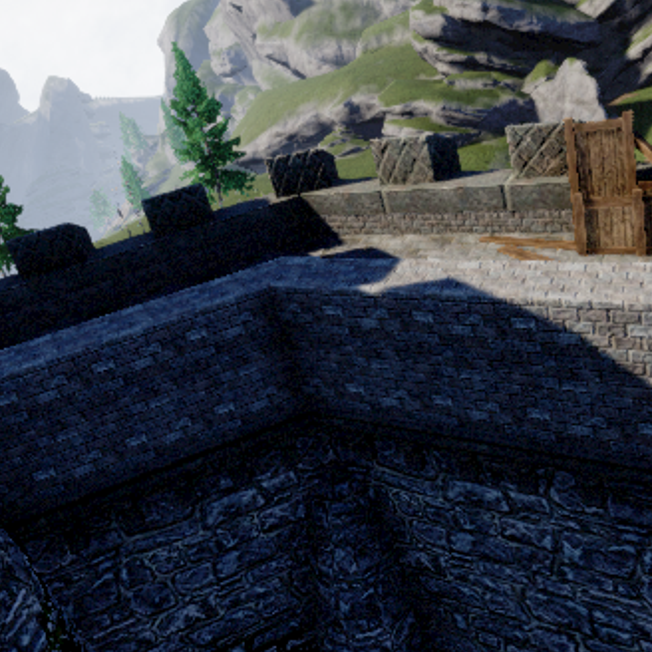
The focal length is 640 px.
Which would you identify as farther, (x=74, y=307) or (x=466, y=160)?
(x=466, y=160)

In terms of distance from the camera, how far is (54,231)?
13764 mm

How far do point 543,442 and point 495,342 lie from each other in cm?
172

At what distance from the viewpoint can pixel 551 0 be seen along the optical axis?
2312 inches

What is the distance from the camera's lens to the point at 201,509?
42.4ft

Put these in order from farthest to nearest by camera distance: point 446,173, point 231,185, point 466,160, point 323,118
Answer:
point 323,118 → point 466,160 → point 231,185 → point 446,173

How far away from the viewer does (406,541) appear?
526 inches

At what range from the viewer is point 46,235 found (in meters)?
13.8

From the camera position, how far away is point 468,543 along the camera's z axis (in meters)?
12.4

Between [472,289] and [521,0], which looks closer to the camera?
[472,289]

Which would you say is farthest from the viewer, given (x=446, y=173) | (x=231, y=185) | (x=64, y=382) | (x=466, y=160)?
(x=466, y=160)

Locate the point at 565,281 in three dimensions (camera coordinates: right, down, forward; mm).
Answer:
(3176, -626, 8265)

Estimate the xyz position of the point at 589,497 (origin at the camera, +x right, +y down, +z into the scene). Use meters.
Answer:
(4.02, 2.52, 10.04)

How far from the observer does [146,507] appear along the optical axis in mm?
12609

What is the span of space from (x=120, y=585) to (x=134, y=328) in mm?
5519

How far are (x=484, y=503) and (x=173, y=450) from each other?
5435 mm

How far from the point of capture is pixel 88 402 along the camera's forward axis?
35.7ft

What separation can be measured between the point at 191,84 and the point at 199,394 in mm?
36616

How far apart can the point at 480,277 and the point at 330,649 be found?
894 cm

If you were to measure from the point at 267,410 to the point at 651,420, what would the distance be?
6213mm

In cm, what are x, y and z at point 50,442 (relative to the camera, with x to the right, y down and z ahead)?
(-443, 176, 1105)

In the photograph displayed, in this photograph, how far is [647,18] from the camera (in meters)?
56.0

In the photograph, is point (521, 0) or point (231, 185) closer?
point (231, 185)
